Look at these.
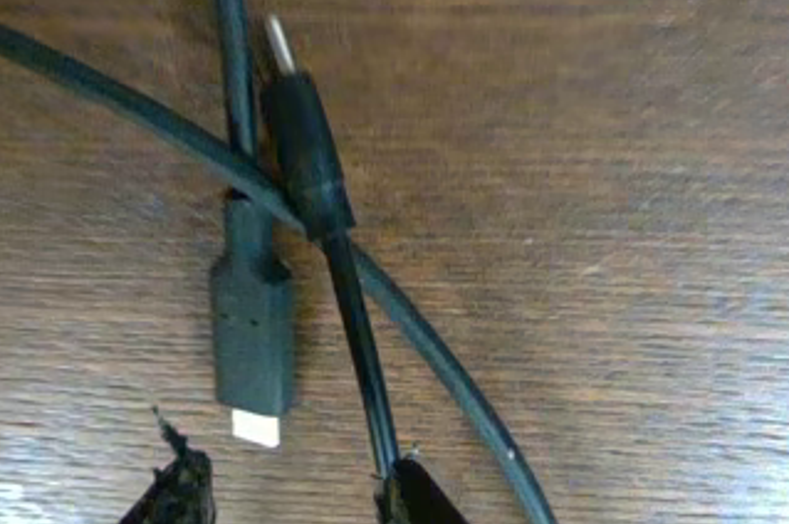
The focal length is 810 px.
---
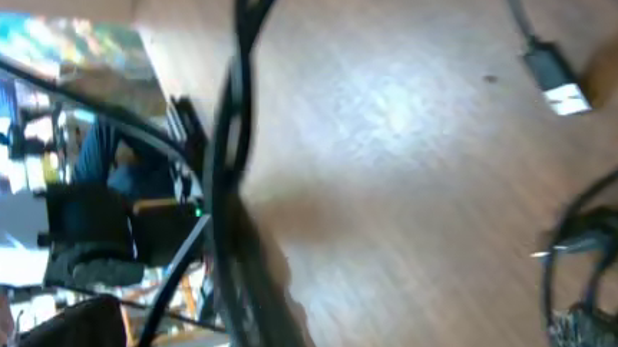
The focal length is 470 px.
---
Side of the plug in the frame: right.
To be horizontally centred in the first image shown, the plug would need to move right.
